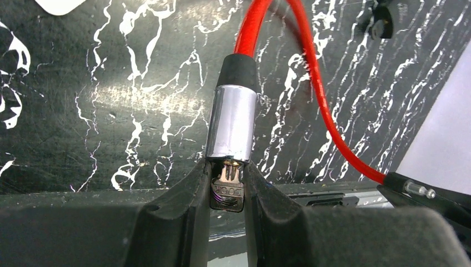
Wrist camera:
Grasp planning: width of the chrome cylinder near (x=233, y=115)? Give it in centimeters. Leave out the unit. 2
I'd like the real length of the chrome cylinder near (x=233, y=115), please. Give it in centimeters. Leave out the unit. 4
